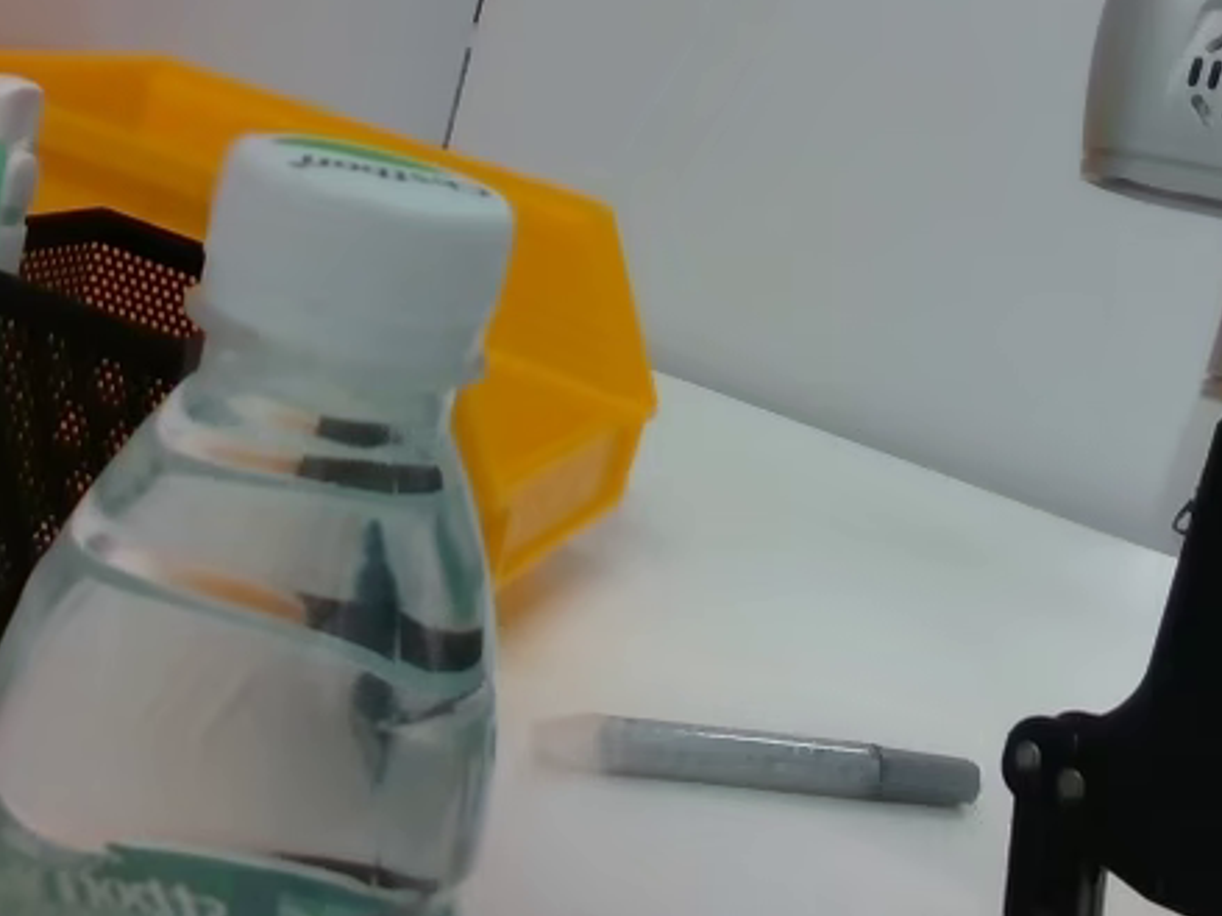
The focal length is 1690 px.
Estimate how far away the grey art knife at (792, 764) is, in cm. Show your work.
Real span: about 12.6 cm
Edge pixels: (535, 738), (978, 783)
Span in pixels = sqrt((978 - 535)^2 + (783 - 738)^2) = 445 px
Distance from the camera = focal length * real span / span in pixels = 1690 * 12.6 / 445 = 47.9 cm
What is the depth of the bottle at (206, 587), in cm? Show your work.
Real span: about 4.9 cm
Edge pixels: (46, 556), (494, 644)
Span in pixels = sqrt((494 - 46)^2 + (644 - 556)^2) = 457 px
Distance from the camera = focal length * real span / span in pixels = 1690 * 4.9 / 457 = 18.1 cm
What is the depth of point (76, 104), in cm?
55.4
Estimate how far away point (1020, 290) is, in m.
0.800
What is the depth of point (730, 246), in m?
0.846
